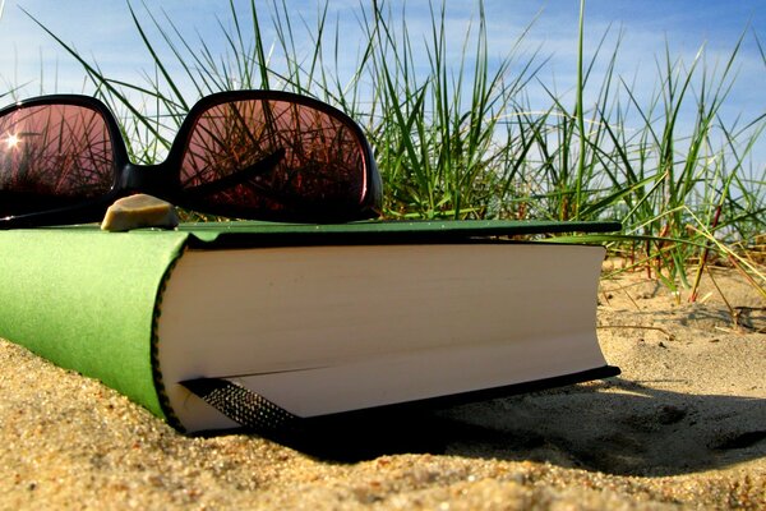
### The sunglasses nose bridge and the sunglasses lens at pixel (275, 161): which is the larger item?
The sunglasses lens

### Q: distance between the sunglasses nose bridge at pixel (150, 180) and the sunglasses lens at pixel (275, 161)?
4.8 centimetres

